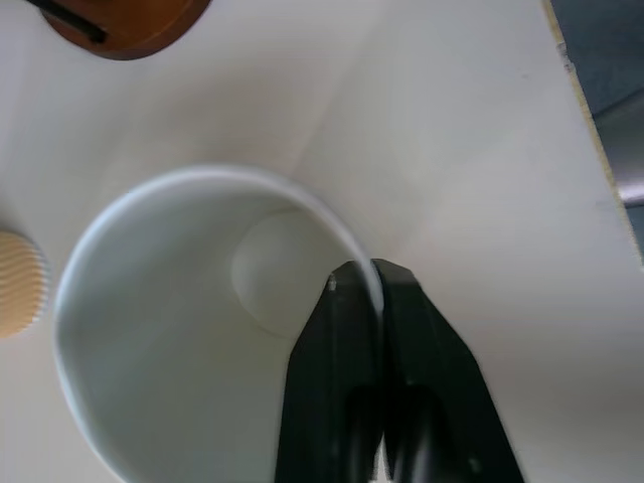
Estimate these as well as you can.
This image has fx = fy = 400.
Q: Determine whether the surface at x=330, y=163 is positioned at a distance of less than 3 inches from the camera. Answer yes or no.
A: No.
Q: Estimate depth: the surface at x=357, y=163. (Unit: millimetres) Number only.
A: 168
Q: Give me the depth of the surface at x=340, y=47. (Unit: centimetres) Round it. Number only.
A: 17
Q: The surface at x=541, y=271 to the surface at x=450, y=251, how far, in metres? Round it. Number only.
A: 0.04
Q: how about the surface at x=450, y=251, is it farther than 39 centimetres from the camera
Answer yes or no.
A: No.
